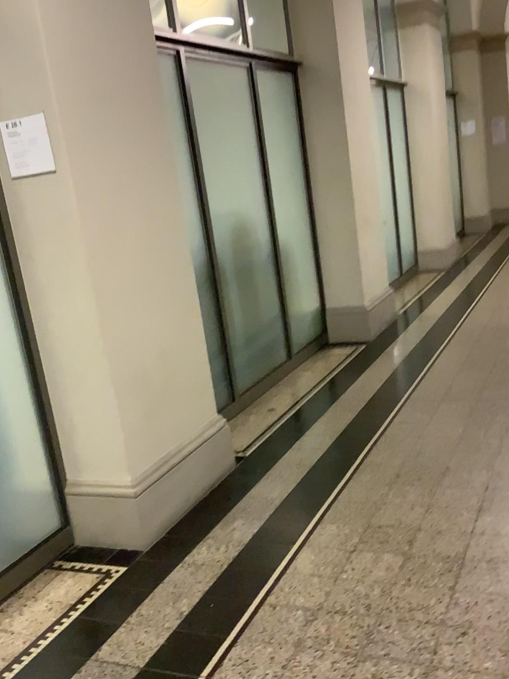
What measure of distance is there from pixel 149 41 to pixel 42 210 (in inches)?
38.2

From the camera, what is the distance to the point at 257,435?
425cm

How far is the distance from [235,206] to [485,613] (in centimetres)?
313

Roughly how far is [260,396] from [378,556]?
216cm

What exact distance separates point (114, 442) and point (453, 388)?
2311mm

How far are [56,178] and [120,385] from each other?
83 cm

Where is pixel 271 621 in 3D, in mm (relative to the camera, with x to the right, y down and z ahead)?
(55, 920, 2459)

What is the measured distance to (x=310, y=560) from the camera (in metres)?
2.82

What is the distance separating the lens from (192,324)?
11.8 ft

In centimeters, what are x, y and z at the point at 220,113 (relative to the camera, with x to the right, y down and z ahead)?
(-21, -140, 477)

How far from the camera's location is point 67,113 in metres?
2.87

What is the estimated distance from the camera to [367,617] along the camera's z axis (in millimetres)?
2399

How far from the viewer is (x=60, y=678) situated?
7.57ft

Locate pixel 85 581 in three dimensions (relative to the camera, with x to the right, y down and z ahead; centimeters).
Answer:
(-65, 93, 288)

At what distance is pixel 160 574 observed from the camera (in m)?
2.87

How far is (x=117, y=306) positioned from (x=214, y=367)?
1.17m

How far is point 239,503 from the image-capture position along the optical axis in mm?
3415

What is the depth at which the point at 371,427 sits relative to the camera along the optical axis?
4.12 metres
